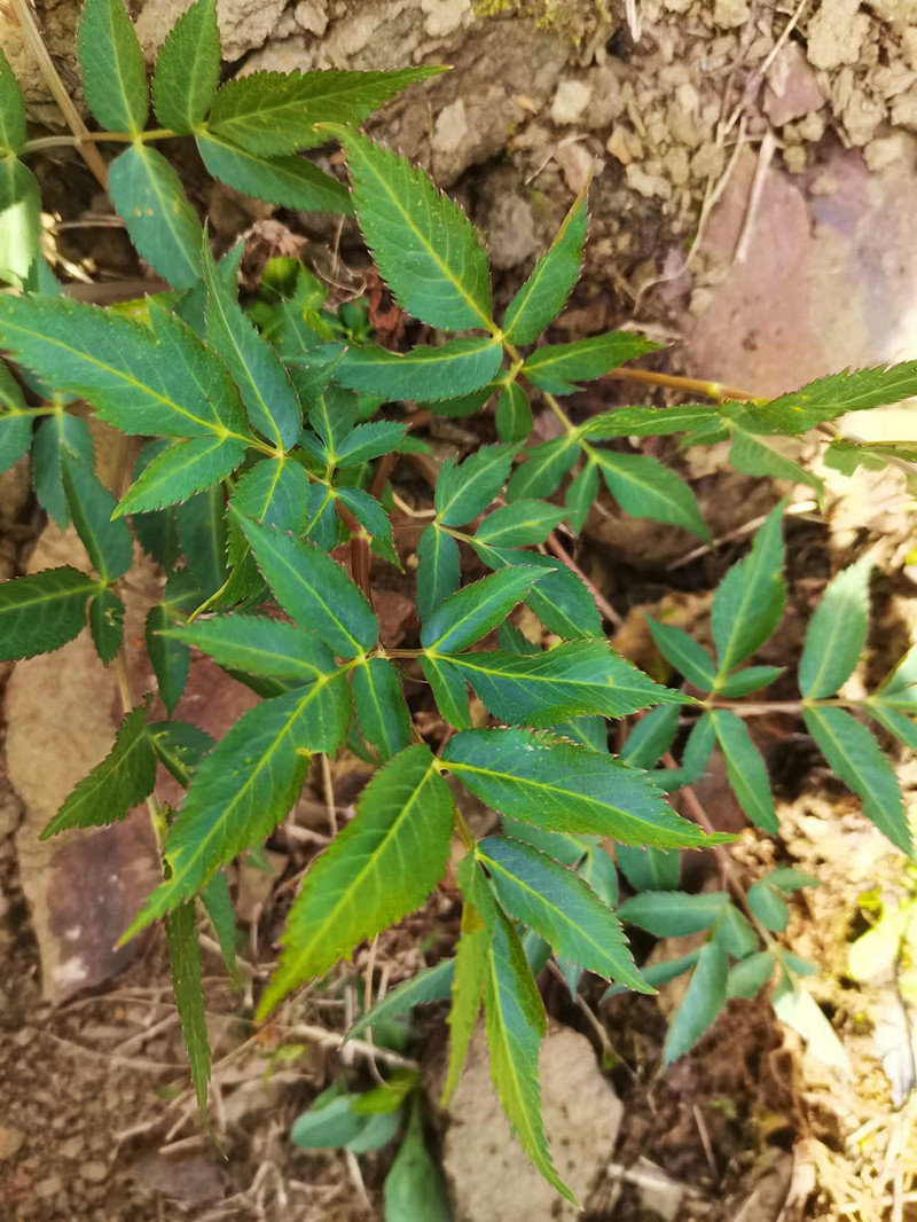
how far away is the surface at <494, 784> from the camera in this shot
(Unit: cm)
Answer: about 20.9 cm
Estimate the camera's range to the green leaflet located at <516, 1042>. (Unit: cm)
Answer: about 20.1 cm
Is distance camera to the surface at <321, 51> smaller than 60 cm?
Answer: yes
